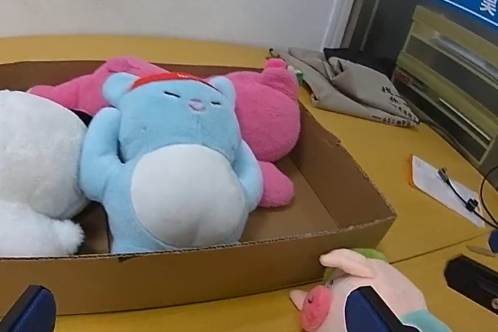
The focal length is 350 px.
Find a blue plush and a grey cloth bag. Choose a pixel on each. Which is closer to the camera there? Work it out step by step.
Blue plush: pixel (169, 166), depth ≈ 30.3 cm
Grey cloth bag: pixel (343, 86), depth ≈ 74.8 cm
Compare the depths: 30.3 < 74.8
Closer: blue plush
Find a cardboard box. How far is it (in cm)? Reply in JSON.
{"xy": [337, 210], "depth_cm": 43.4}
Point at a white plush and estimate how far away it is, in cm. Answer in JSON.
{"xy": [4, 158], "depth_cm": 25.9}
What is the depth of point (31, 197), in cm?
27.9
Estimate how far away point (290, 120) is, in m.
0.458
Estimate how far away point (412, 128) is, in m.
0.767
